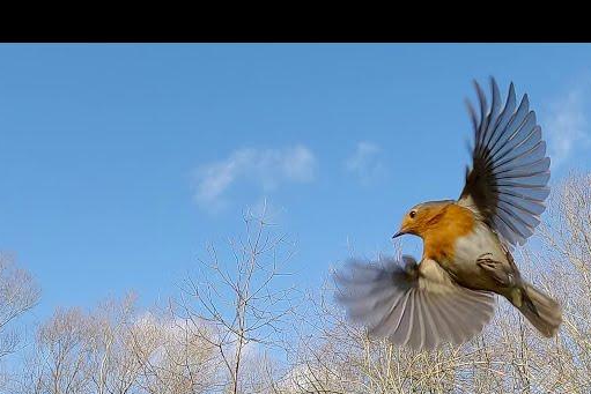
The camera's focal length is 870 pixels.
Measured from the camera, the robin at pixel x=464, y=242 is 55.8 cm away.
